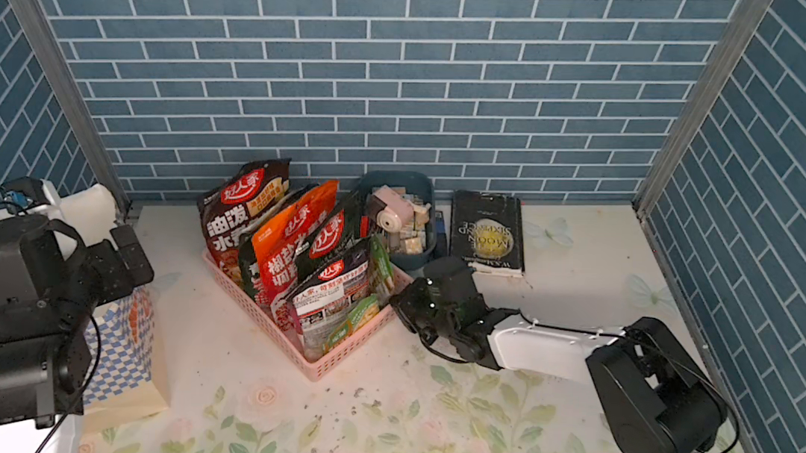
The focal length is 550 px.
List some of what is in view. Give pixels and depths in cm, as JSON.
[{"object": "black moon book", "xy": [486, 227], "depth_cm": 117.1}, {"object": "pink tape roll", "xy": [397, 213], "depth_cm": 111.3}]
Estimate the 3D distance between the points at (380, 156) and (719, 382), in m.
0.786
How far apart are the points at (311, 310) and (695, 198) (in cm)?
80.6
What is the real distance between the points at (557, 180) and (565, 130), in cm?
13.5
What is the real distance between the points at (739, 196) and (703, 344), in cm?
29.5
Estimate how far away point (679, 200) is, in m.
1.154
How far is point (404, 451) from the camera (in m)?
0.883
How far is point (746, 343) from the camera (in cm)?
95.5
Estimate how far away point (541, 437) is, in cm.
89.4
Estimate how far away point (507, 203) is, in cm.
122.6
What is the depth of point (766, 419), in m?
0.909
